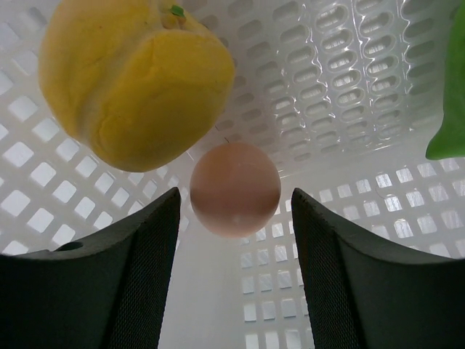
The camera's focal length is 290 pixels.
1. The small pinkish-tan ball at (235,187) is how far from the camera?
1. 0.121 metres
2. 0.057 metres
1
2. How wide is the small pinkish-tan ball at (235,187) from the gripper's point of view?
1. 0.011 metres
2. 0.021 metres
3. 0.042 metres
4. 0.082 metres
3
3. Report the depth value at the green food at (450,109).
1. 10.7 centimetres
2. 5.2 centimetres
1
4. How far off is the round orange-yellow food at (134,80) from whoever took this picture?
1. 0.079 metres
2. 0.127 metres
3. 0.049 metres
1
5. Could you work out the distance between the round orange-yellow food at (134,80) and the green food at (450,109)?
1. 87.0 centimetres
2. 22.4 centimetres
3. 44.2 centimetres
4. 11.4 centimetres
4
